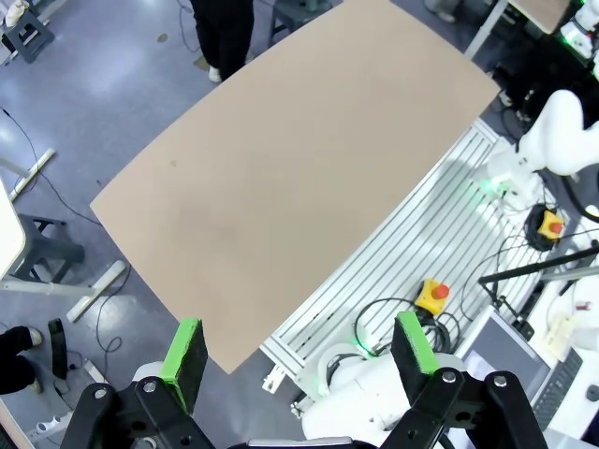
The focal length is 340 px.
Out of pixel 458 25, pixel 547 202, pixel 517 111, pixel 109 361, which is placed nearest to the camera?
pixel 547 202

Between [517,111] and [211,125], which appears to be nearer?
[211,125]

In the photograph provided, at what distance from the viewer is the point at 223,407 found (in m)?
1.57

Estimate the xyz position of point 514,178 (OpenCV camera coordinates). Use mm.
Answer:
(672, -164, 903)

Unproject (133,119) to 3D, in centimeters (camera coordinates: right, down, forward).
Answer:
(-103.5, -69.9, 187.9)

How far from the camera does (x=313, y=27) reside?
962mm

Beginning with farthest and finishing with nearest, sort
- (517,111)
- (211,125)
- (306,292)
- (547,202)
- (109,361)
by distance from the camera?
(517,111) → (109,361) → (547,202) → (211,125) → (306,292)

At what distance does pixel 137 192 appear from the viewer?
0.84 meters

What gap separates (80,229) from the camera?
68.56 inches

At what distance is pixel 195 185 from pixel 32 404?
206.7 centimetres

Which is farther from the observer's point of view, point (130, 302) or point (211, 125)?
point (130, 302)

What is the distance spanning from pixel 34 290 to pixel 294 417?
138.1cm

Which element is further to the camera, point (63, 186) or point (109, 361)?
point (63, 186)

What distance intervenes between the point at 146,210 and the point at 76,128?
5.393 ft

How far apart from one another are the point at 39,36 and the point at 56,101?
960 millimetres

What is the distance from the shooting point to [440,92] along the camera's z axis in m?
0.92

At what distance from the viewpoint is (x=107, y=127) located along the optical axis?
1.87 metres

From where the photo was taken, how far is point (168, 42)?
2000 millimetres

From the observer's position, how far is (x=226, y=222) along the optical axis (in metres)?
0.83

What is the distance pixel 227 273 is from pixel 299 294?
17.7 centimetres

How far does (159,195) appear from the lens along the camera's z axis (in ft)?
2.75

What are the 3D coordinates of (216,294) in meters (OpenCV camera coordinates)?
(-0.196, 0.152, 0.788)

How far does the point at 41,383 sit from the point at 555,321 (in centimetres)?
265.9
